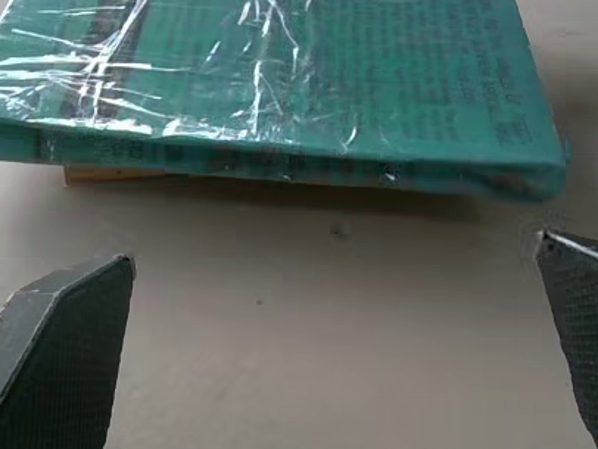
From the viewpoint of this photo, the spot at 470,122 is 24.3 centimetres away.
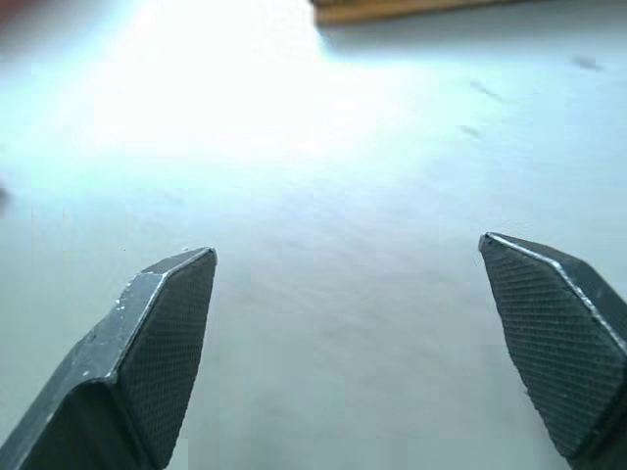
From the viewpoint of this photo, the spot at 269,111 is 18.6 centimetres away.
